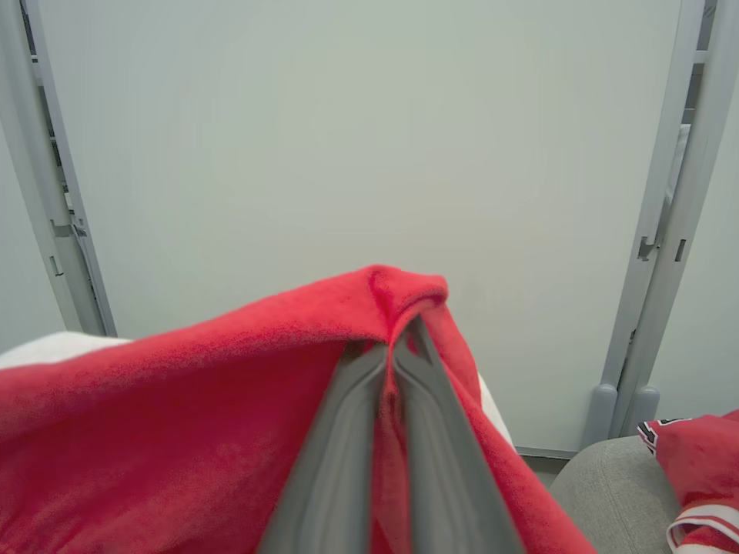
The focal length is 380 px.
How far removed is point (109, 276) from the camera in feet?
2.454

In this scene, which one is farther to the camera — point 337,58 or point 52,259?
point 52,259

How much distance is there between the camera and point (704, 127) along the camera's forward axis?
49.7cm

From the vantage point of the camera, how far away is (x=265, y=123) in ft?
1.949

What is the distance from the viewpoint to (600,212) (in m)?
0.558

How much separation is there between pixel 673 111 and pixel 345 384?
25.66 inches

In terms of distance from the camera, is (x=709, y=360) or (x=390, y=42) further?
(x=709, y=360)

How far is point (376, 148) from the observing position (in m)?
0.582

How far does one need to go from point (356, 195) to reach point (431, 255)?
0.158m

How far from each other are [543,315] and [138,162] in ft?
2.435

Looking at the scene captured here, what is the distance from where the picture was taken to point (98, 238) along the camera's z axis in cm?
72.1

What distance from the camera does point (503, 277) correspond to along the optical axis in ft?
2.020

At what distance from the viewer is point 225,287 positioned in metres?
0.712

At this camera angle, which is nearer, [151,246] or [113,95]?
[113,95]

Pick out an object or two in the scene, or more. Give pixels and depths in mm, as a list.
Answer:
- grey sofa cushion (607, 493): 349 mm

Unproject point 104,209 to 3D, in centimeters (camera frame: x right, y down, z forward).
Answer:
(-49.3, -12.5, 69.8)

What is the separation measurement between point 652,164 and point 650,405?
405 millimetres

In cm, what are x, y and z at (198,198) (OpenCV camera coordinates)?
(-29.8, -13.8, 66.0)
